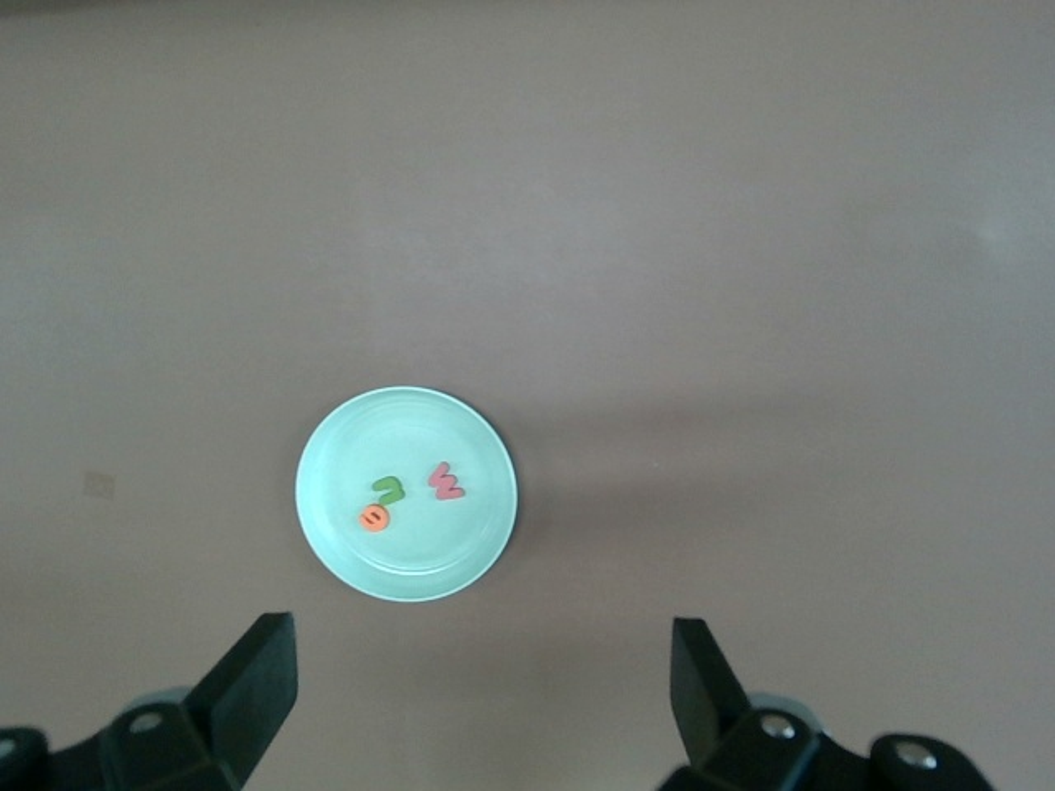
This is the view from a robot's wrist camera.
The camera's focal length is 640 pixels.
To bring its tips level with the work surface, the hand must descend 42.1 centimeters.
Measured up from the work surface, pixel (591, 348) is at 0.0 centimeters.
